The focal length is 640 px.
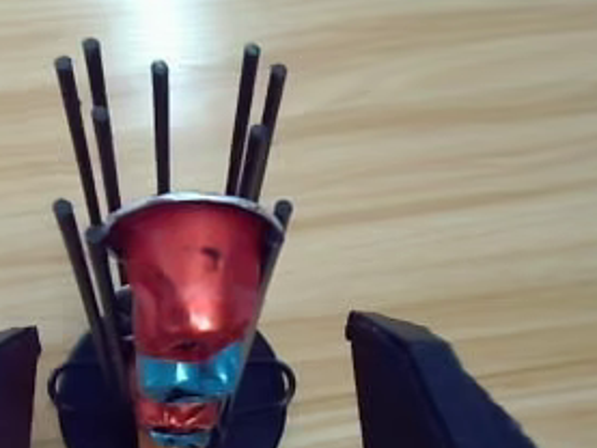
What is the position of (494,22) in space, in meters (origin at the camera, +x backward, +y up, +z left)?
(-0.465, 0.122, -0.119)

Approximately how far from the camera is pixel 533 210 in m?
0.397

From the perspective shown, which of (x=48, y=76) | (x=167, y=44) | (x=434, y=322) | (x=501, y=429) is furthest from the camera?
(x=167, y=44)

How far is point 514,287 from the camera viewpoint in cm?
36.9

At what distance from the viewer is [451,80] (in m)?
0.436

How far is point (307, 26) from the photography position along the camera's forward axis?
0.439 m

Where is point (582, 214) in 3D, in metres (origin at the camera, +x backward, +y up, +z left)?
(-0.401, 0.002, -0.157)

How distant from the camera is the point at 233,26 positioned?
1.408 feet

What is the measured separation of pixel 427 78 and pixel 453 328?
6.40 inches

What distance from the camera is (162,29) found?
0.418 metres

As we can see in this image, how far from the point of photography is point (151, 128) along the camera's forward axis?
1.244ft

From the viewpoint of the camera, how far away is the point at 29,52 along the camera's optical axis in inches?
15.41

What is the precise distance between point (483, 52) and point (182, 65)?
0.612 ft

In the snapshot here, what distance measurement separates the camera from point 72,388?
11.18 inches

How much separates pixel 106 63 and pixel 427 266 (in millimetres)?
221

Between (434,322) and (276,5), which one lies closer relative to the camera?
(434,322)

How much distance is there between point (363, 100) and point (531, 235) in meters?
0.124

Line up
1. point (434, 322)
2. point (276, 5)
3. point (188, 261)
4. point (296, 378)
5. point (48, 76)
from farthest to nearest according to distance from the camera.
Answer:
point (276, 5), point (48, 76), point (434, 322), point (296, 378), point (188, 261)

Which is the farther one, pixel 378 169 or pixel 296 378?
pixel 378 169

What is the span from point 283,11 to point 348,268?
0.180m

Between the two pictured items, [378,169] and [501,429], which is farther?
[378,169]

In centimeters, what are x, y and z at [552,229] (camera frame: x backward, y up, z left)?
(-39.3, -0.6, -13.9)

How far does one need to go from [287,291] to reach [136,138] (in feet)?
0.409
